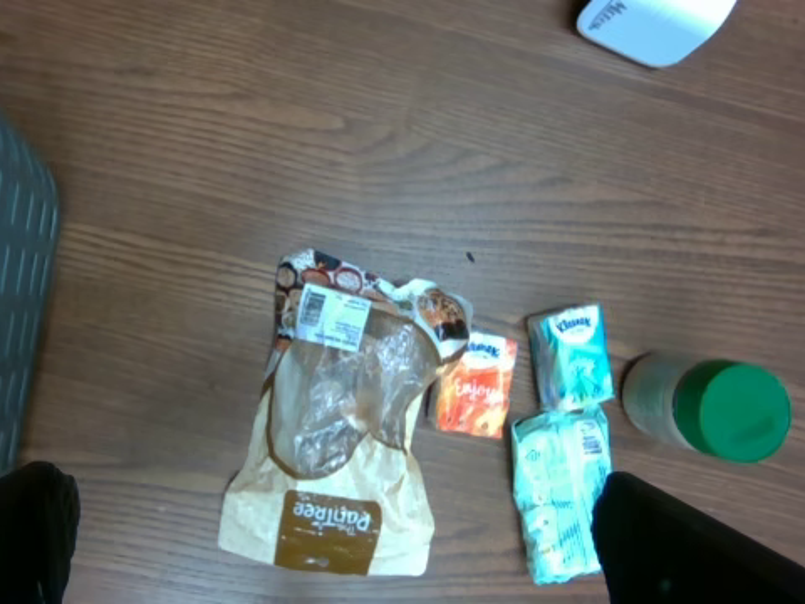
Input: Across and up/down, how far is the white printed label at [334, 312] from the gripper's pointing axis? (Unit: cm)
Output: 0.2 centimeters right; 10.0 centimeters down
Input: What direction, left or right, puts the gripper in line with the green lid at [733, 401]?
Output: right
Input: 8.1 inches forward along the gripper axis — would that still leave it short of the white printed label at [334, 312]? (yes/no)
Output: yes
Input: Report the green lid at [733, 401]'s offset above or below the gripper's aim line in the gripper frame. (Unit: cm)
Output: 14.0 centimeters down
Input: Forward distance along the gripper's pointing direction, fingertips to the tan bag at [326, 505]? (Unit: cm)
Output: approximately 20.5 centimeters
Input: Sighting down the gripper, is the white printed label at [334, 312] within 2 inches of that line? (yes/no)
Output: no
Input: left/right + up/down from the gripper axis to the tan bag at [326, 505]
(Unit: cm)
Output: 0.3 centimeters left; 21.8 centimeters down
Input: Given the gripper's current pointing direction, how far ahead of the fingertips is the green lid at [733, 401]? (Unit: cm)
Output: approximately 21.8 centimeters
